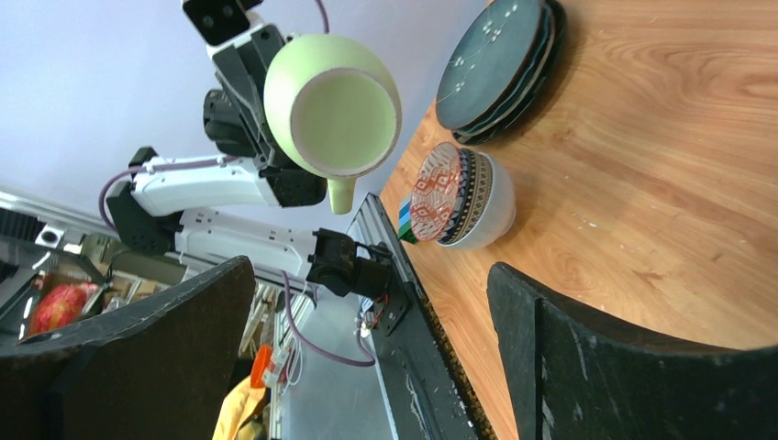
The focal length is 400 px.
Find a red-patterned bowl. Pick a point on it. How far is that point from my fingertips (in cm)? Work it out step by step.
Where the fingertips would meet: pixel (369, 265), depth ≈ 14.9 cm
Red-patterned bowl: pixel (433, 196), depth ≈ 50.6 cm
Forward = object depth - fingertip depth = 50.6 - 14.9 = 35.7 cm
Right of the fingertips ≈ 6.8 cm
Down from the fingertips ≈ -4.5 cm
Straight-line distance = √(forward² + right² + down²) = √(35.7² + 6.8² + (-4.5)²) = 36.6 cm
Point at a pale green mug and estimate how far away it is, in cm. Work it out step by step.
Position in the image: (333, 114)
Edges: (284, 47), (379, 164)
Span in pixels = √((379 - 284)² + (164 - 47)²) = 151 px
Actual span ≈ 7.8 cm
Depth = focal length × actual span / span in pixels = 400 × 7.8 / 151 = 20.7 cm
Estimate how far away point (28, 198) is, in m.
0.789
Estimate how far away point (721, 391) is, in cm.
4.8
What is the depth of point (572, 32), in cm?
49.6
